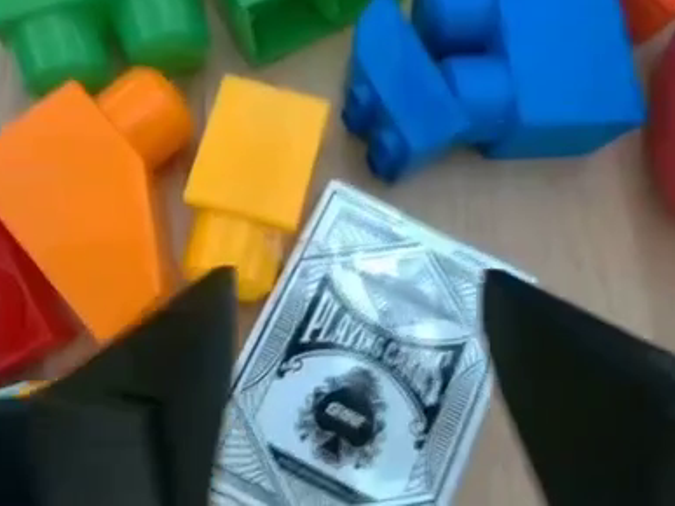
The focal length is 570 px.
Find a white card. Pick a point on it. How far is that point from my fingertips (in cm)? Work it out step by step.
Where the fingertips would meet: pixel (366, 291), depth ≈ 10.9 cm
White card: pixel (353, 358), depth ≈ 14.3 cm
Ahead = object depth − fingertip depth = 14.3 − 10.9 = 3.4 cm
Right of the fingertips ≈ 0.0 cm
Down from the fingertips ≈ 2.3 cm
Distance = √(ahead² + right² + down²) = √(3.4² + 0.0² + 2.3²) = 4.1 cm
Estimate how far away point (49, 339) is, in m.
0.136
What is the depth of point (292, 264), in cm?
14.9
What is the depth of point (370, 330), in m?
0.145
